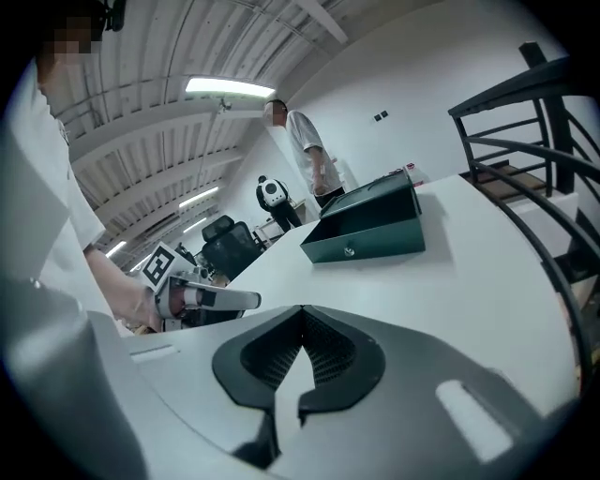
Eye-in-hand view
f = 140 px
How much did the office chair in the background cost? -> The photo doesn't show what the chair cost, so I can't tell.
Next: depth of the point at column 232, row 139 minus depth of the point at column 348, row 264. [metres] Format: JSON -> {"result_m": 2.60}
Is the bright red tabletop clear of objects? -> The tabletop is white, not red, and it isn't clear.
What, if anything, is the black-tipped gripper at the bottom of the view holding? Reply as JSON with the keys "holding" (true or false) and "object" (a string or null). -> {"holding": false, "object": null}
